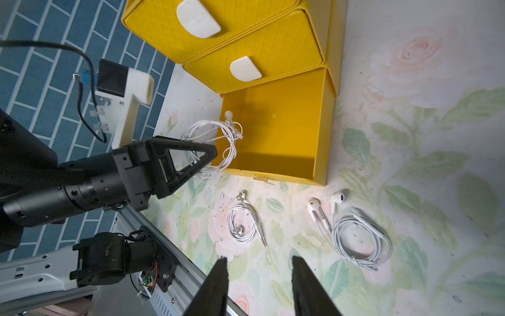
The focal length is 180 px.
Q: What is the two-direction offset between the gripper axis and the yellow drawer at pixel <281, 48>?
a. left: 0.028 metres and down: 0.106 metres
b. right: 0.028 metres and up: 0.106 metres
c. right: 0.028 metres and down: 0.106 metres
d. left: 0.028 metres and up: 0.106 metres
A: b
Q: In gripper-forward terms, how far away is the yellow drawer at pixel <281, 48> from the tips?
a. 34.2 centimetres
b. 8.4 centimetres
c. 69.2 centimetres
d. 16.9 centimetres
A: d
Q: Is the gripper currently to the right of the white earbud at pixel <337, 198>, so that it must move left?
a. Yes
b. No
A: b
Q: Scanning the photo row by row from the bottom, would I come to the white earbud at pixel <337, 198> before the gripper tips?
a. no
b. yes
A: a
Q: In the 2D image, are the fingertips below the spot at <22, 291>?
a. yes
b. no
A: b
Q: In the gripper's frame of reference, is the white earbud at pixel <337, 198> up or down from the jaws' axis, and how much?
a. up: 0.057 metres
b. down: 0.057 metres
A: b
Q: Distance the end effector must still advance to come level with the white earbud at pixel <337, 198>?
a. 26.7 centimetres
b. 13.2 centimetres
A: b
